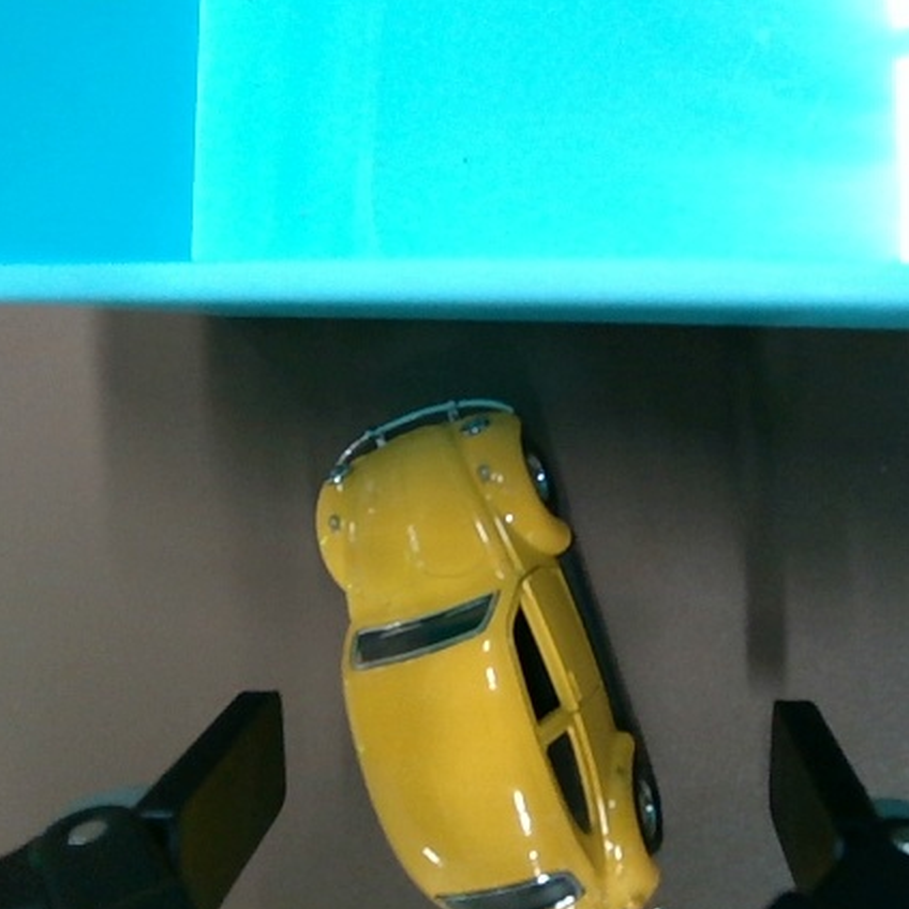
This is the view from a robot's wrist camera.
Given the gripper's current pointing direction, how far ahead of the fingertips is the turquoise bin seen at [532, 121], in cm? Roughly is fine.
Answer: About 2 cm.
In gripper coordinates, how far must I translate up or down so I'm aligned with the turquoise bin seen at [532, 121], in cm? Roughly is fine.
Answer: Up 13 cm.
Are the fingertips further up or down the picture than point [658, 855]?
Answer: Up.
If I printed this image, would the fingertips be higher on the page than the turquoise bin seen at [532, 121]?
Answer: No.
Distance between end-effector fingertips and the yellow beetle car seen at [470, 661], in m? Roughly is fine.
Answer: About 0.03 m.
